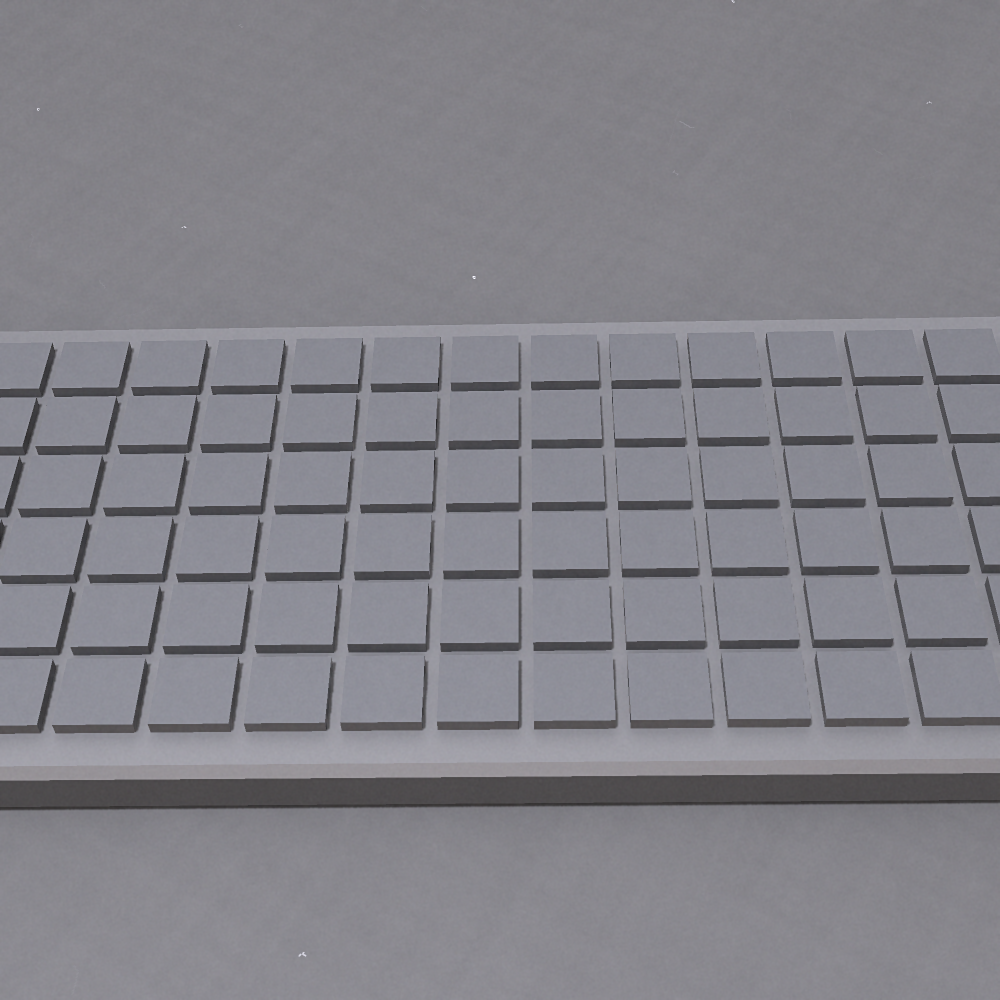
From the camera, how far is the point at 853,804? Roughly is fine.
Answer:
From the lens, the point at 853,804 is about 31 centimetres away.
Of the two, the point at 11,54 and the point at 93,998, which is closest to the camera?
Answer:
Between the point at 11,54 and the point at 93,998, the one closer to the camera is the point at 93,998.
Assess if the point at 851,769 is at a larger distance from the camera than the point at 595,72.
Answer:
No.
